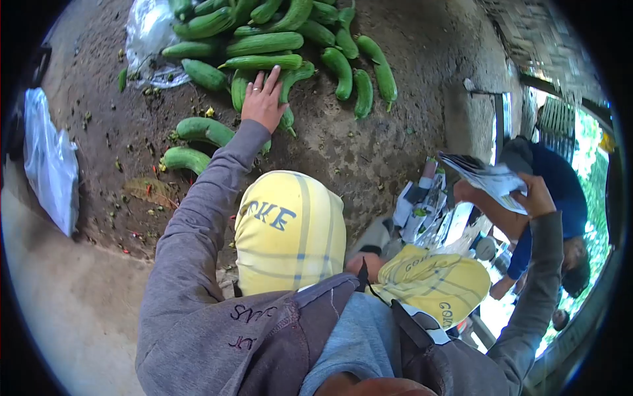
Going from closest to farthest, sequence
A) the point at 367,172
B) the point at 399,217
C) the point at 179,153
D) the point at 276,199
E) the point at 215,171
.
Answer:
the point at 276,199 → the point at 215,171 → the point at 179,153 → the point at 367,172 → the point at 399,217

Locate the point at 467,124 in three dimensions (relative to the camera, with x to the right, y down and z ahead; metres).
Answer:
(0.737, -0.356, 0.711)

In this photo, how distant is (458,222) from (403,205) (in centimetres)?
60.4

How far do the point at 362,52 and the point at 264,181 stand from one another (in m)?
0.51

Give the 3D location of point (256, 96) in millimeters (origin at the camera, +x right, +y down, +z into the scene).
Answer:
(-115, -206, 359)

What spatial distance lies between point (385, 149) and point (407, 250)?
32.6cm

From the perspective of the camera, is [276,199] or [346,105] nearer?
[276,199]

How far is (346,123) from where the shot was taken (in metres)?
0.55

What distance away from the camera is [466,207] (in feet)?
3.10

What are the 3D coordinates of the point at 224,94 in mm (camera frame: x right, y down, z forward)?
(-221, -259, 419)

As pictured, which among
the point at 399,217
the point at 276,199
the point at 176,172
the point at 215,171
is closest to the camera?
the point at 276,199

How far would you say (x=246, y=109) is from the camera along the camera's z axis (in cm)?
36.6

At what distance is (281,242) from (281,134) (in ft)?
1.22

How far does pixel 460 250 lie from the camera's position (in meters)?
1.21

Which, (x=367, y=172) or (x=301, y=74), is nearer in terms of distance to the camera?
(x=301, y=74)

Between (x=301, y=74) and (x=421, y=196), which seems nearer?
(x=301, y=74)

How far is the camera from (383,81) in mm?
482

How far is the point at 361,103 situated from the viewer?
502 mm

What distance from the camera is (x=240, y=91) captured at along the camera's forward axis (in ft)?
1.26

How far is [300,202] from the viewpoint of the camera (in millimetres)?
207

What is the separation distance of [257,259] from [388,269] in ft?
1.41

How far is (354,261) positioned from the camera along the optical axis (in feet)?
2.15

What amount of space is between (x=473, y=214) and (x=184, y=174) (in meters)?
1.50
